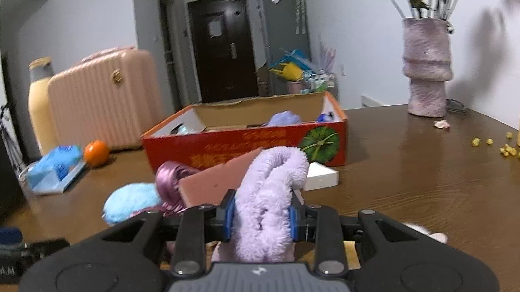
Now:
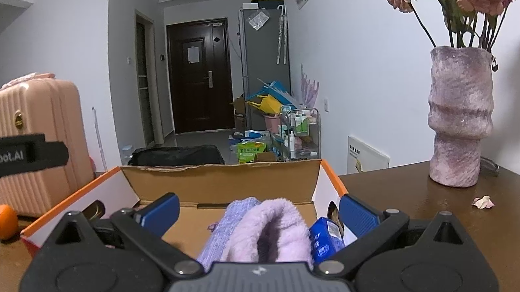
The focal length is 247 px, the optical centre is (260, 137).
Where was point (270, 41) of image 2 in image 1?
[289, 12]
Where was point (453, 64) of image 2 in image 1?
[414, 30]
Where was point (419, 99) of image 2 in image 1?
hidden
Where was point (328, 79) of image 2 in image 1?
[343, 46]
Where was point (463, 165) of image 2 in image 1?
[429, 100]
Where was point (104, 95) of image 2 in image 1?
hidden
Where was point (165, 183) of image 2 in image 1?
[226, 114]
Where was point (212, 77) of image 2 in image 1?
[235, 48]
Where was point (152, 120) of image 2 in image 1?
[180, 93]
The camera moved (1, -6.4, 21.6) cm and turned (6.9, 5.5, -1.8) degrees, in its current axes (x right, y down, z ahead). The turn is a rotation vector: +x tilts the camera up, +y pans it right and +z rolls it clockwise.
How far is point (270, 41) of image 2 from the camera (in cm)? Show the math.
In image 1: (289, 12)
Lens distortion: too large to triangulate
Depth ≈ 275.0 cm
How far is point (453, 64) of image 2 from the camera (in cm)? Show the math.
In image 1: (414, 30)
Lens distortion: too large to triangulate
Depth ≈ 29.2 cm
